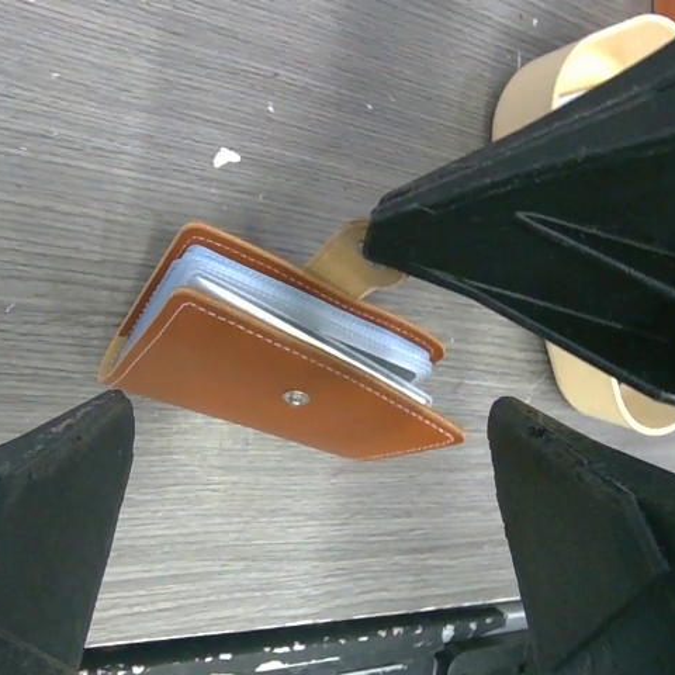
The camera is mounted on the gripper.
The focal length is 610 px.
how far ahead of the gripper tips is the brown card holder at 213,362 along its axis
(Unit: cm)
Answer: Around 2.6 cm to go.
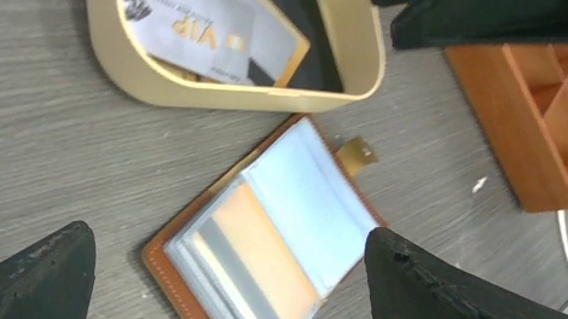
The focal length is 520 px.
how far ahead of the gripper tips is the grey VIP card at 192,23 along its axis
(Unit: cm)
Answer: Around 16.3 cm to go.
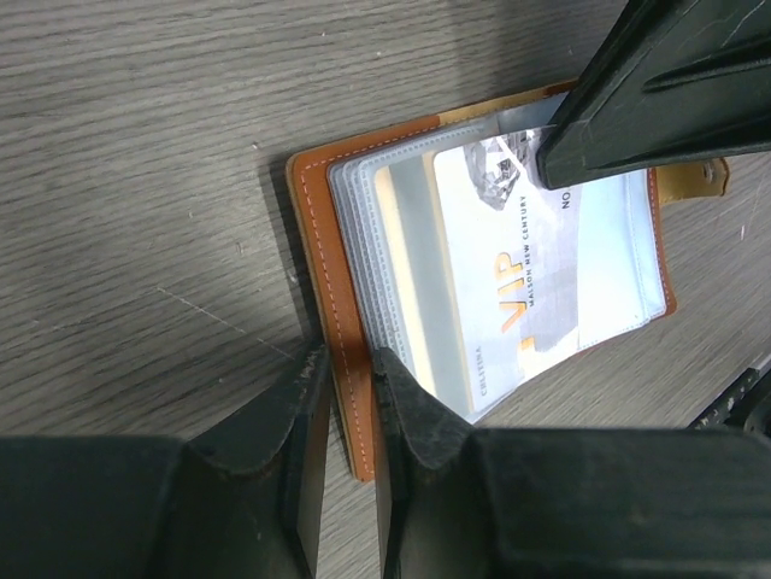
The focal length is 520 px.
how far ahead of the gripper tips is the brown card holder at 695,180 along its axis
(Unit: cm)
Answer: Around 8.4 cm to go.
